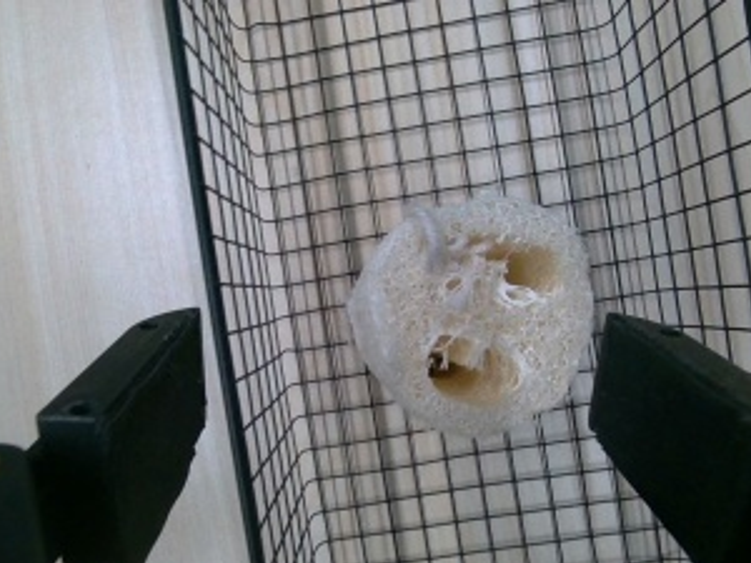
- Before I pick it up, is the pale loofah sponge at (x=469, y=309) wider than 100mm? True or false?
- false
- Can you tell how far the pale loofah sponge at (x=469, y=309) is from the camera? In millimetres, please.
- around 134mm
